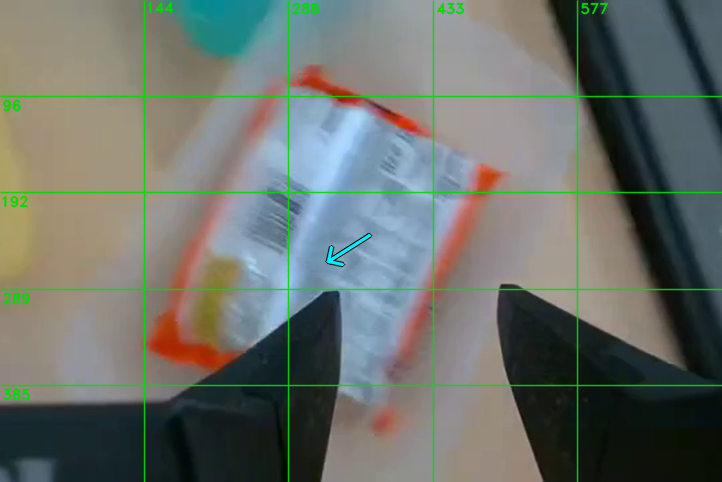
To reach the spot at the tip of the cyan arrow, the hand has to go left.
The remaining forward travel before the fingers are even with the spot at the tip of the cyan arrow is 64 millimeters.
